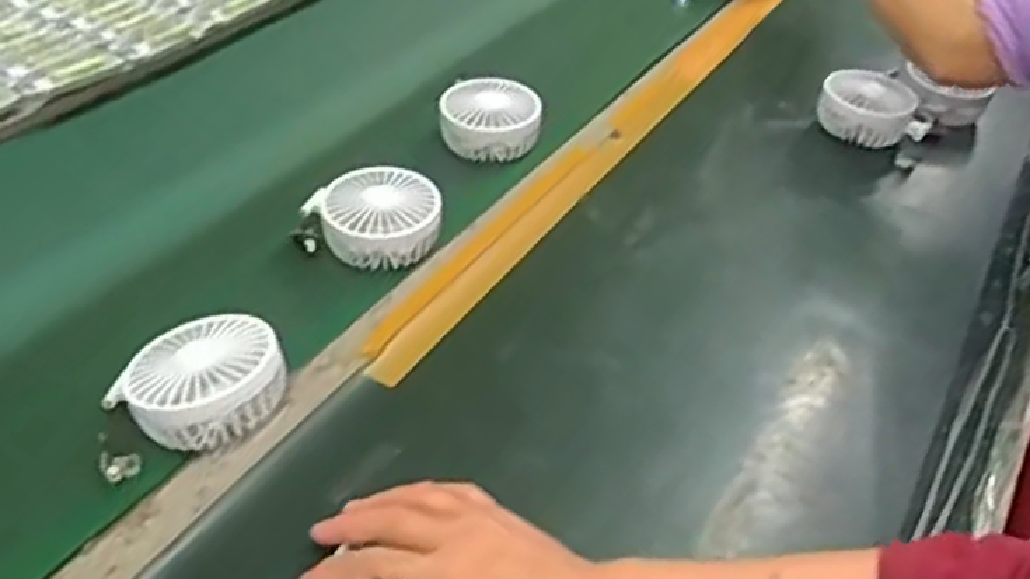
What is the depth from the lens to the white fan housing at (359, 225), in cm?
71.4
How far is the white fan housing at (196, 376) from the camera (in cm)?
56.6
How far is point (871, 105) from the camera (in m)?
0.858
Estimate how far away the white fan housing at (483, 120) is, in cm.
83.3
